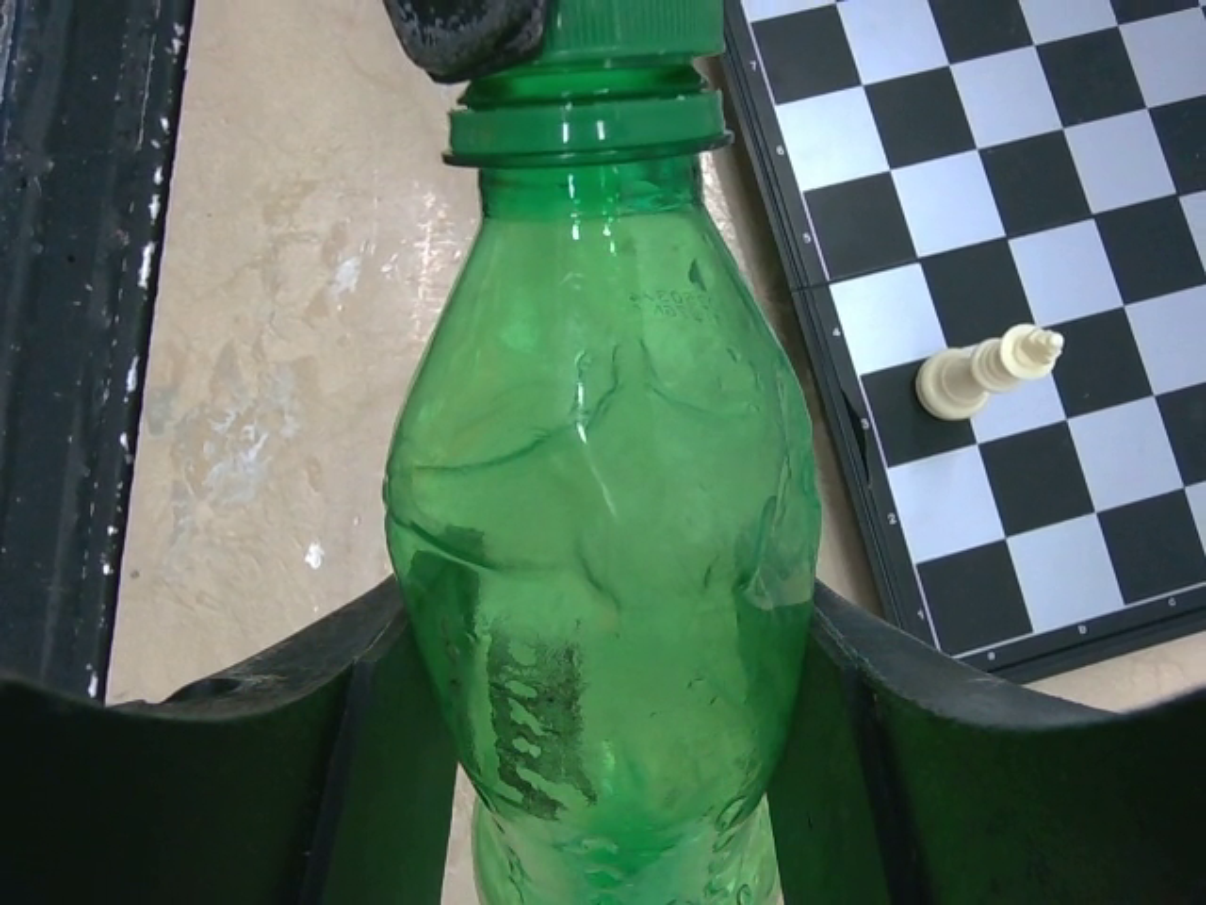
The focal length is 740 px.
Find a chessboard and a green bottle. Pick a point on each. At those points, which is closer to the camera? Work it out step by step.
Chessboard: pixel (982, 168), depth: about 27.9 cm
Green bottle: pixel (605, 519), depth: about 7.9 cm
Compare the depths: 7.9 < 27.9
Closer to the camera: green bottle
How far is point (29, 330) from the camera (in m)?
0.277
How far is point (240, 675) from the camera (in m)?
0.081
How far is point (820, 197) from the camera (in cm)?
27.6
